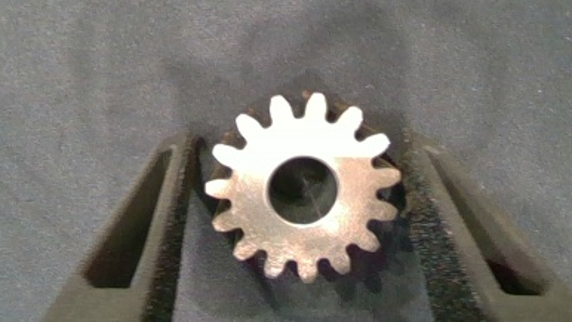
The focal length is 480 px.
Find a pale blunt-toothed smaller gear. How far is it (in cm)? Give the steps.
Location: (304, 137)
Opposite edges: (295, 262), (310, 97)
Size in pixels = sqrt((310 - 295)^2 + (262 - 97)^2) = 166 px
True size: about 3.6 cm
Depth = focal length * true size / size in pixels = 480 * 3.6 / 166 = 10.4 cm
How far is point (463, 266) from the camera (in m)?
0.083
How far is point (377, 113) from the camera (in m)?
0.128
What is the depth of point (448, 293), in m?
0.088
